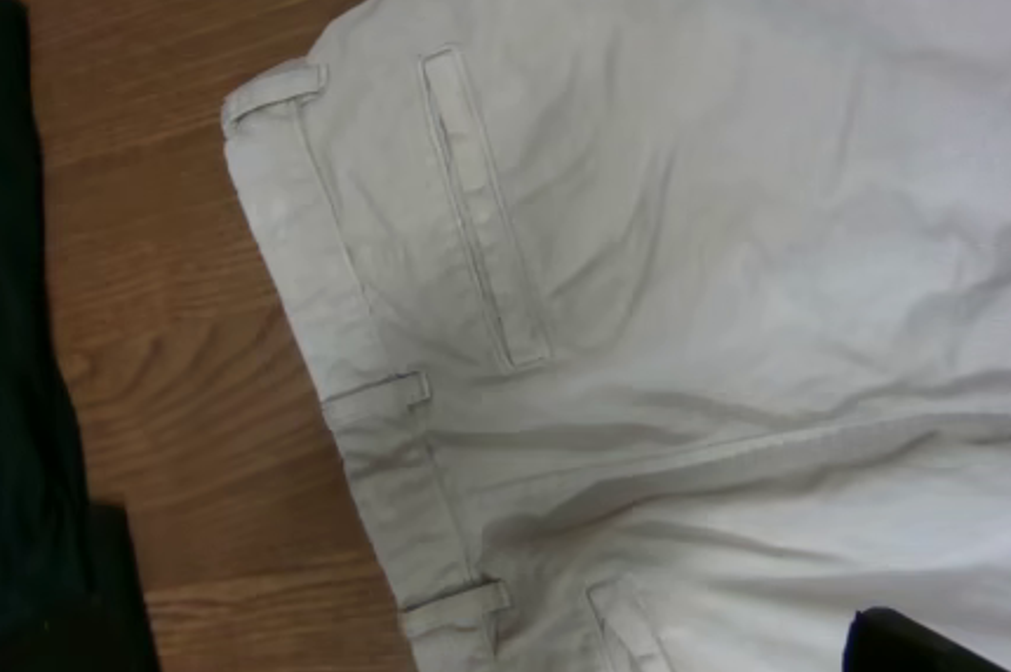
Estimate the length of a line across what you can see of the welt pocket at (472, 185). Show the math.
Real size ≈ 14.7 cm
Endpoints: (432, 54), (528, 364)
Apparent size = √((528 − 432)² + (364 − 54)²) = 325 px
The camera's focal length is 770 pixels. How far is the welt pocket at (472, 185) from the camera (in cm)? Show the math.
Distance = focal length × real size / apparent size = 770 × 14.7 / 325 = 34.8 cm
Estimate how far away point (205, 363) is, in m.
0.367
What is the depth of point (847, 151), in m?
0.328
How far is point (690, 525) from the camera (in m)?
0.348
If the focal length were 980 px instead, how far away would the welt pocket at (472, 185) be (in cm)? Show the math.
Distance = focal length × real size / apparent size = 980 × 14.7 / 325 = 44.3 cm
